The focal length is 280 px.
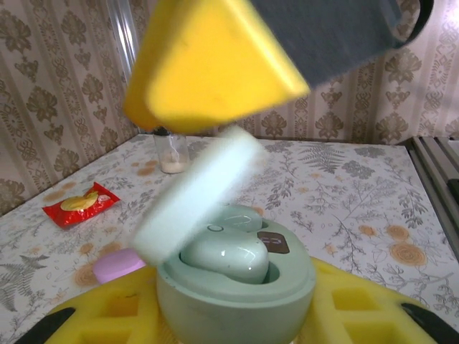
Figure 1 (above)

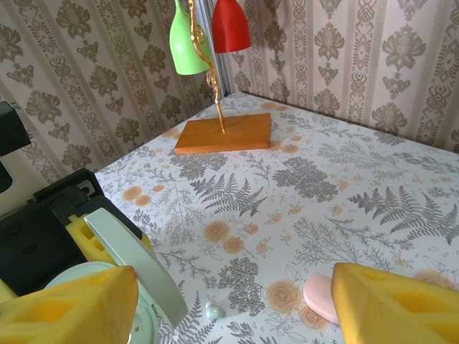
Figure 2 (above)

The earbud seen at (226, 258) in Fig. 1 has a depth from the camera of 6.1 cm.
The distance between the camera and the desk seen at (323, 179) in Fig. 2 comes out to 49.3 cm.
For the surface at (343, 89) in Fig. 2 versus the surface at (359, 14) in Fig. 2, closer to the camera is the surface at (359, 14) in Fig. 2.
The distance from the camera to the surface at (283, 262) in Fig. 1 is 6.7 cm.
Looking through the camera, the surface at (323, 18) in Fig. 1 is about 6.5 cm away.
